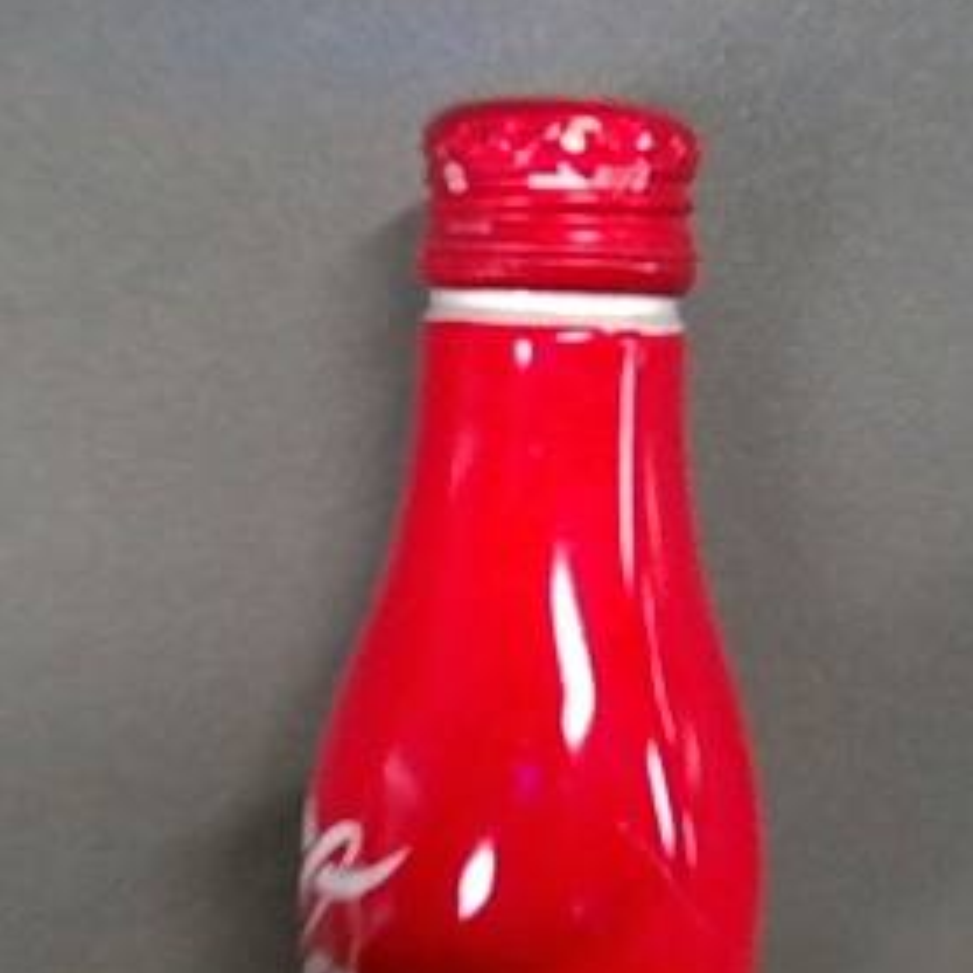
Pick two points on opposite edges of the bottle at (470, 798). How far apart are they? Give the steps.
Actual size: about 4.7 cm
Endpoints: (309, 798), (754, 798)
Size in the image = 754 - 309 = 445 px
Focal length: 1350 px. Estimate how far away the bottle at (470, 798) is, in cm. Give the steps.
Distance = focal length * actual size / size in the image = 1350 * 4.7 / 445 = 14.3 cm
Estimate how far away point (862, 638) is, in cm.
17.4
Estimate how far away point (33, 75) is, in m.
0.149
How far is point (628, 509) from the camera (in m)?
0.134
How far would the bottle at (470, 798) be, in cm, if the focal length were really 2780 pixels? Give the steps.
Distance = focal length * actual size / size in the image = 2780 * 4.7 / 445 = 29.4 cm
